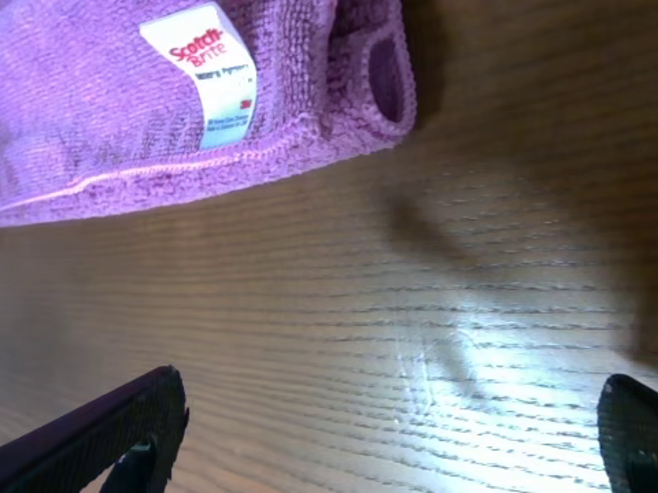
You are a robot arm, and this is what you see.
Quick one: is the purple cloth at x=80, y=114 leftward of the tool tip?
Yes.
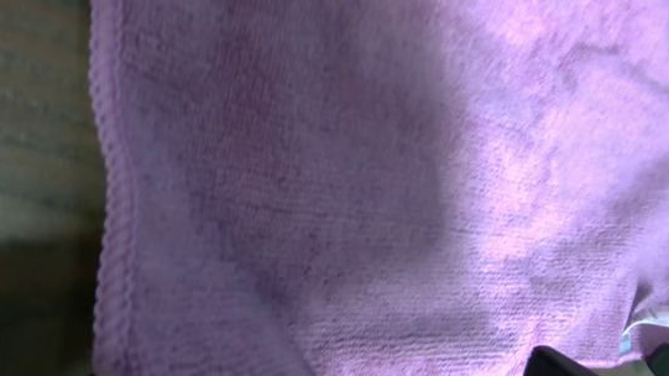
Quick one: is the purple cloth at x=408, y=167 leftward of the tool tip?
No.
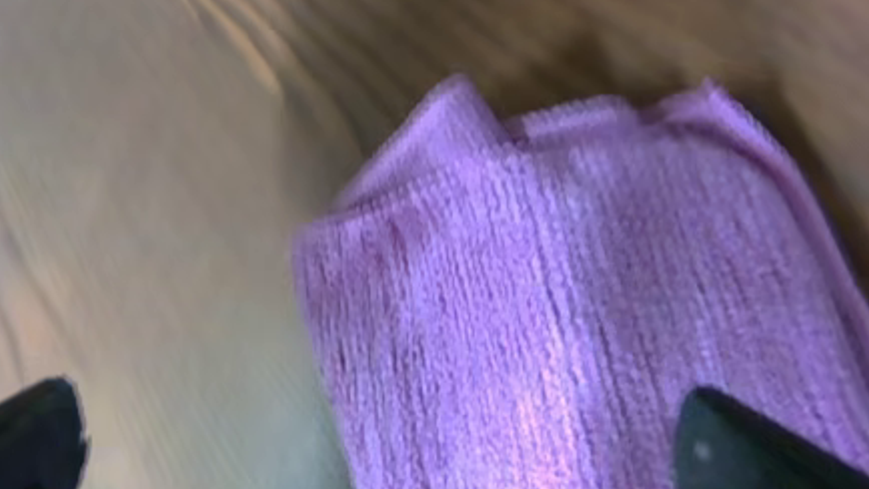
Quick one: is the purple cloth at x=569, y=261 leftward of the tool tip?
No.
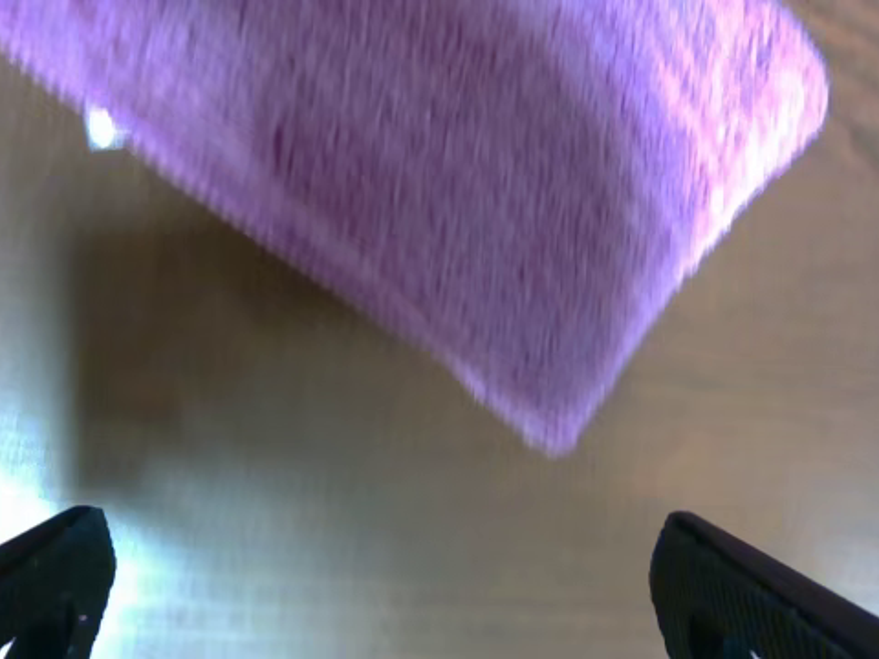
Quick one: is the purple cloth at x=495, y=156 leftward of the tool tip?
No.
